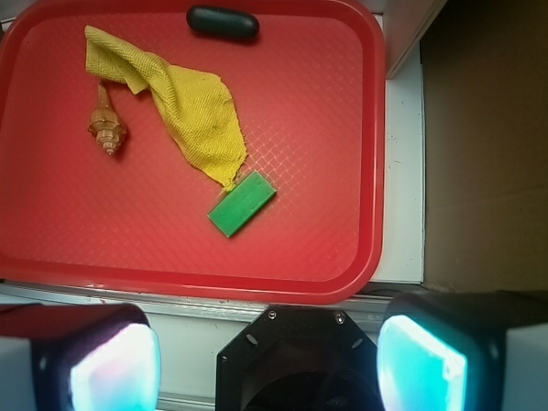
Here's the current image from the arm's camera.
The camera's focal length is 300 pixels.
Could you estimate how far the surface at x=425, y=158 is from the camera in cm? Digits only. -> 33.6
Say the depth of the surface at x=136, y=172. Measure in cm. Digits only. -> 32.8
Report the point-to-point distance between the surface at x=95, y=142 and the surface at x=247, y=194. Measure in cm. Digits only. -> 18.7
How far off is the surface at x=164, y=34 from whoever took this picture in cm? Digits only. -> 34.0
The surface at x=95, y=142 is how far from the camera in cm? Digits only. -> 33.1
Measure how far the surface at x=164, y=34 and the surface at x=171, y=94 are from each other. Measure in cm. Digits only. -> 9.5
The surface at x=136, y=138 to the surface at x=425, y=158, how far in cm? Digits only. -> 32.3
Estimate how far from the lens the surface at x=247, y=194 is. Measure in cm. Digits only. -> 31.6
